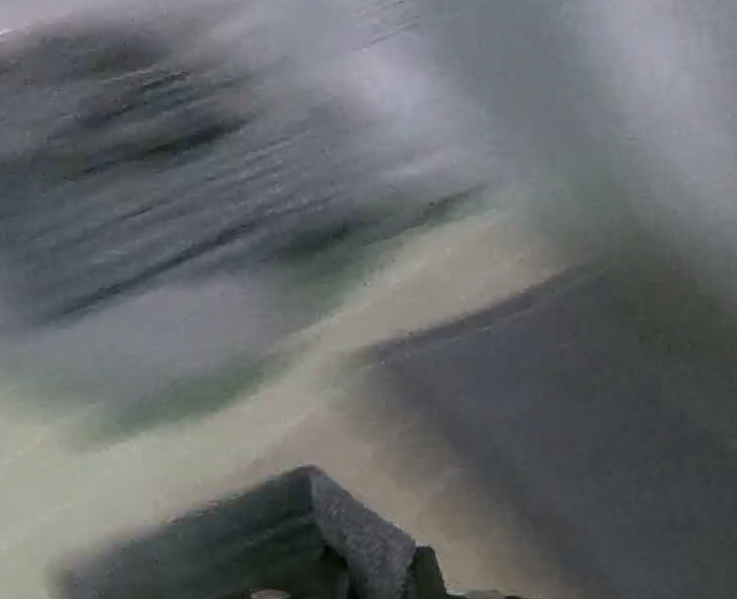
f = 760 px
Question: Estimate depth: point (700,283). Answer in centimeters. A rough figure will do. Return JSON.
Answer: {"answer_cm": 49}

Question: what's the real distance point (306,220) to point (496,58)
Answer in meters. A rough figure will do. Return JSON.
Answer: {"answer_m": 0.22}

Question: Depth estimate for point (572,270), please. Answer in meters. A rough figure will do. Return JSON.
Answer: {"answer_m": 0.57}

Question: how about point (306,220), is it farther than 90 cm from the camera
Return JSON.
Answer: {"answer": false}

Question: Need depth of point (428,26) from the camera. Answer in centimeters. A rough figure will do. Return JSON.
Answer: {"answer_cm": 57}

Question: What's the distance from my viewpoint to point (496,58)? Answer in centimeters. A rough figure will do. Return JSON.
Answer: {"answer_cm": 54}

